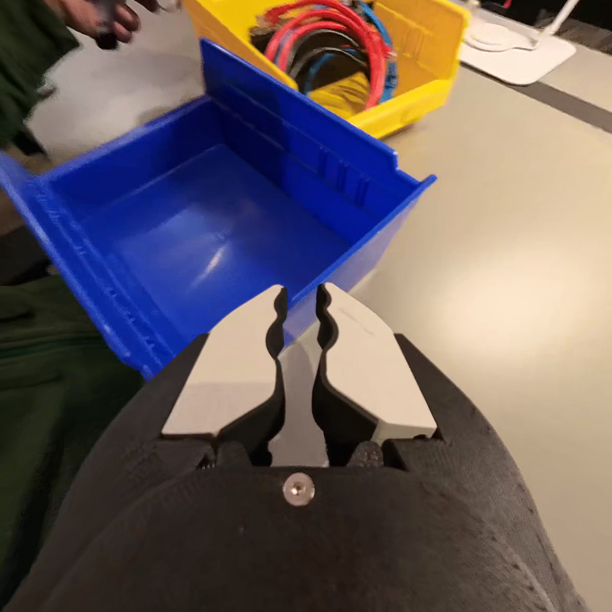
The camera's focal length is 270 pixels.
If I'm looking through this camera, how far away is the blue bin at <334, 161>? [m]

0.224 m

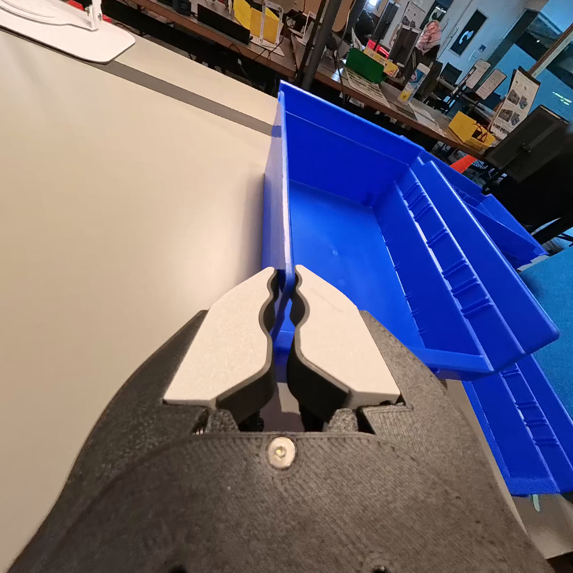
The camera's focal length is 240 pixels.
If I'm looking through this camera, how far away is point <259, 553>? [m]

0.038 m

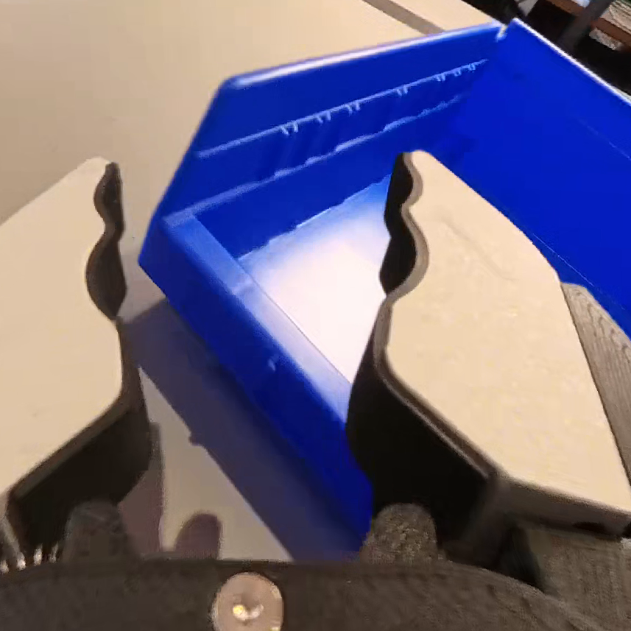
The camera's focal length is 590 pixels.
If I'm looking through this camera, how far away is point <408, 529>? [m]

0.065 m

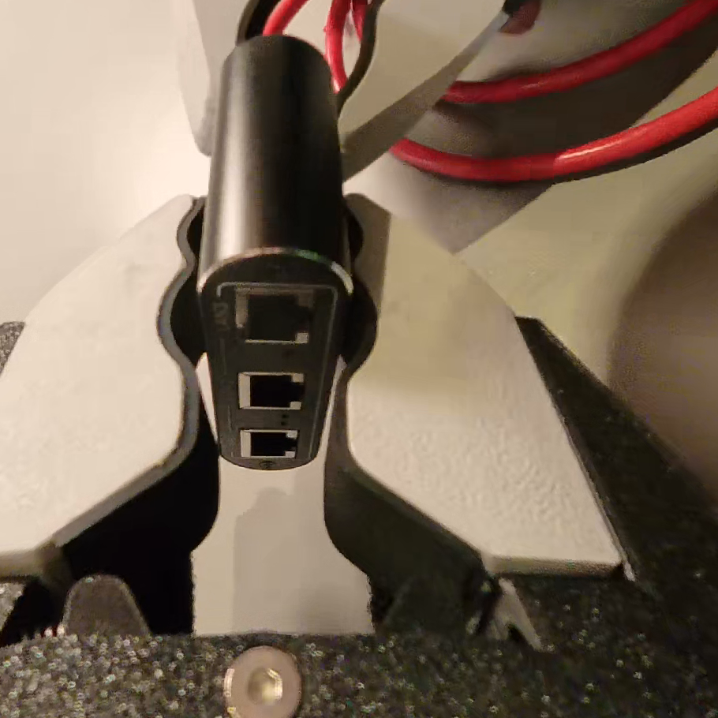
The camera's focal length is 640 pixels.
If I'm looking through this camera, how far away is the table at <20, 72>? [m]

0.304 m

